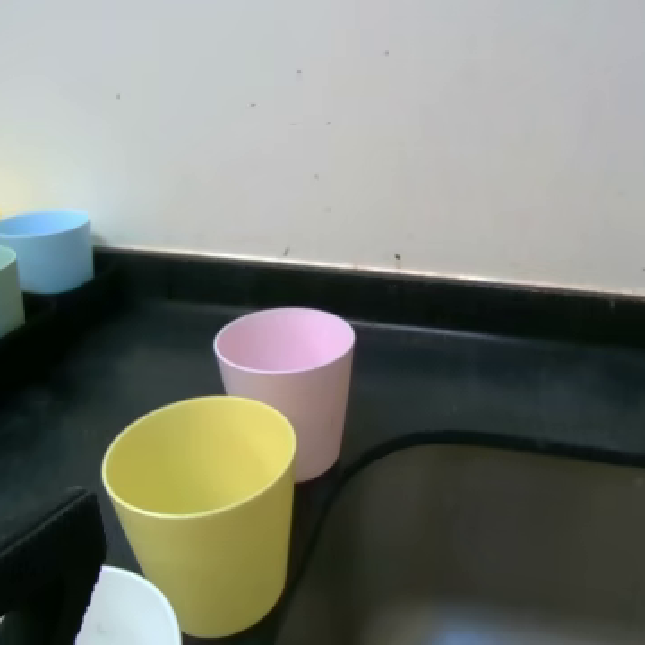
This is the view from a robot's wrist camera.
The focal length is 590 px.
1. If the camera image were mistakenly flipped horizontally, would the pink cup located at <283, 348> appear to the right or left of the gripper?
right
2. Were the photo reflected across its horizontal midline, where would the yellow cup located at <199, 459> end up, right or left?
left
